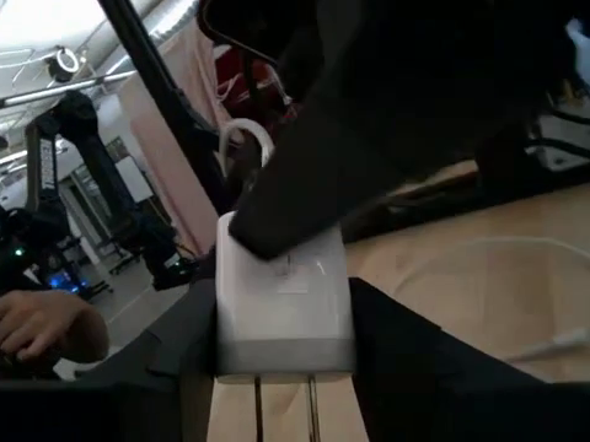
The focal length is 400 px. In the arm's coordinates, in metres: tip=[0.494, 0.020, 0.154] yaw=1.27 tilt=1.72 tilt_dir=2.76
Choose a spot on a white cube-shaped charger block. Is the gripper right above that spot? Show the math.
White cube-shaped charger block: at (283, 301)
Where the gripper would land: below the picture
Gap right in the picture: about 0.001 m
Gap up in the picture: about -0.021 m (measured in the arm's xy plane; from this camera angle, the point appears above the landing spot)
Picture right, in the arm's axes = (cos(yaw), sin(yaw)) = (cos(1.27), sin(1.27)) = (0.296, 0.955)
Picture up, in the arm's axes = (-sin(yaw), cos(yaw)) = (-0.955, 0.296)
Move = gap right * picture right + gap up * picture up = 0.001 * (0.296, 0.955) + (-0.021) * (-0.955, 0.296) = (0.020, -0.005) m
New position = tip + move = (0.494, 0.020) + (0.020, -0.005) = (0.514, 0.015) m
Length of the move = sqrt(0.020^2 + (-0.005)^2) = 0.021 m
Lined up (within 0.02 m)? 0.021 >= 0.02, so no
